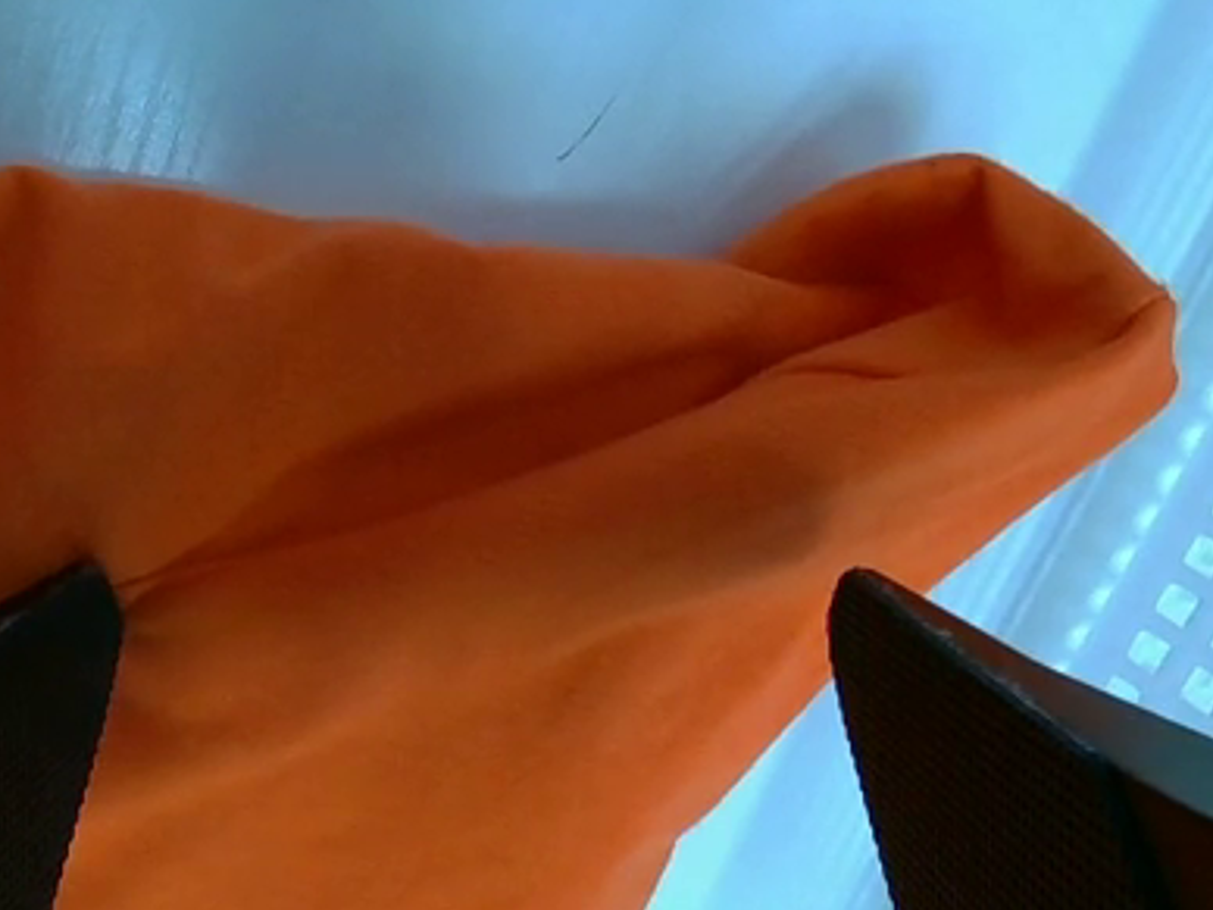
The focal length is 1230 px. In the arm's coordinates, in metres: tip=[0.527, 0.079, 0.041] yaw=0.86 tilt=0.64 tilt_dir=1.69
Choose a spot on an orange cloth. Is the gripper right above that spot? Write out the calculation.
Orange cloth: at (476, 536)
Spot straight below the gripper: (463, 587)
Gap right in the image ≈ 0.003 m
Gap up in the image ≈ 0.006 m
Image right, in the arm's axes = (cos(yaw), sin(yaw)) = (cos(0.86), sin(0.86)) = (0.652, 0.758)
Image up, in the arm's axes = (-sin(yaw), cos(yaw)) = (-0.758, 0.652)
Move = gap right × image right + gap up × image up = 0.003 × (0.652, 0.758) + 0.006 × (-0.758, 0.652) = (-0.003, 0.006) m
Goal = tip + move = (0.527, 0.079) + (-0.003, 0.006) = (0.524, 0.085) m
Length of the move = √((-0.003)² + 0.006²) = 0.007 m
Lined up (within 0.02 m)? 0.007 < 0.02, so yes
